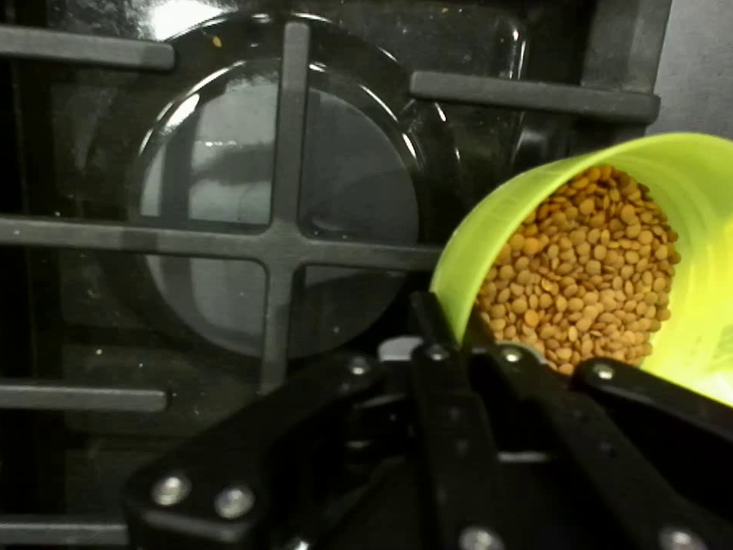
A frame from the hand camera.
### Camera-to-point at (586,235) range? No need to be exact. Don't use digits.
one hundred ninety-eight millimetres

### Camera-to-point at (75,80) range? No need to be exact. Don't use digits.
two hundred thirty-five millimetres

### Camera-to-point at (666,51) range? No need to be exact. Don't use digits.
two hundred ninety-nine millimetres

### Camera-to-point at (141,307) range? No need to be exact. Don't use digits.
two hundred sixty-four millimetres

